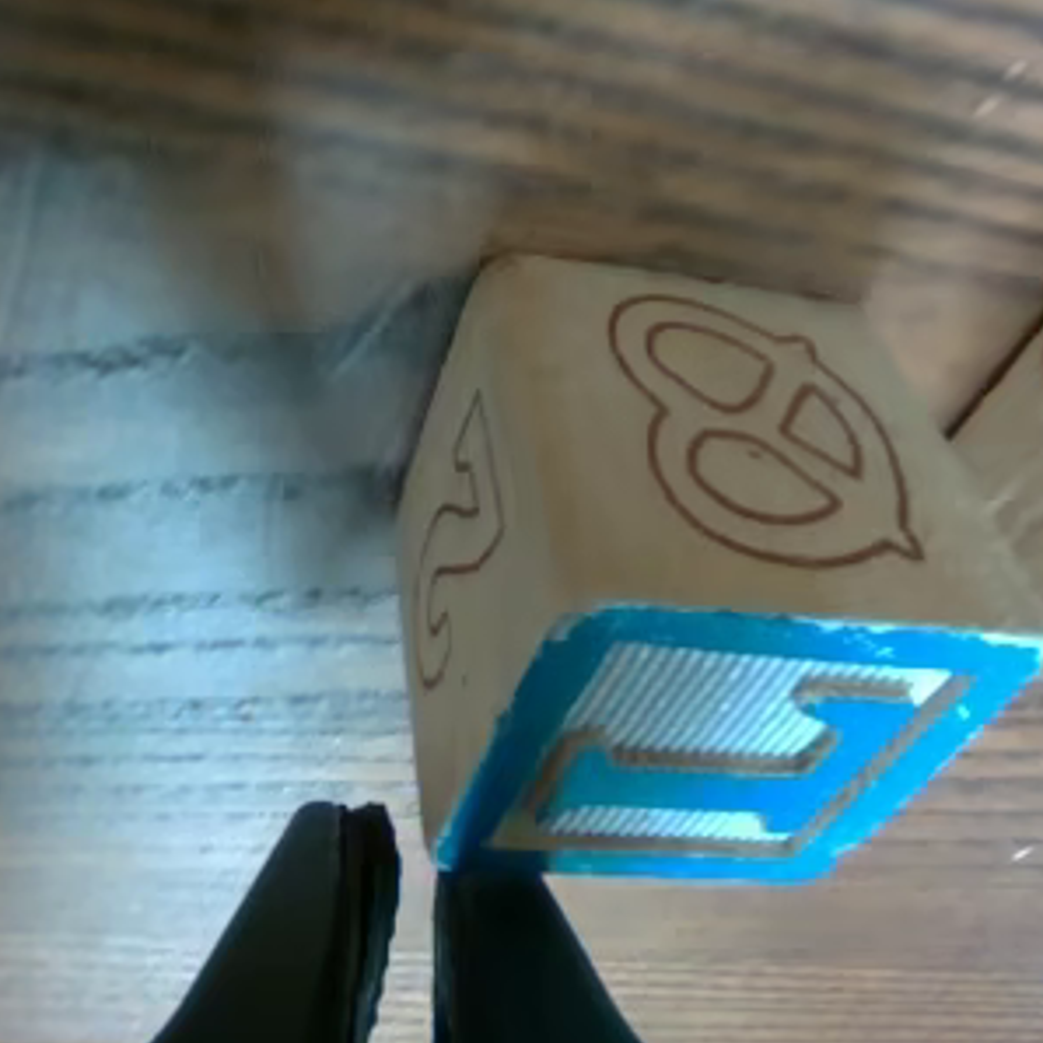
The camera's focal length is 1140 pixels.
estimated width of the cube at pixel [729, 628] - 41 mm
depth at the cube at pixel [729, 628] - 61 mm
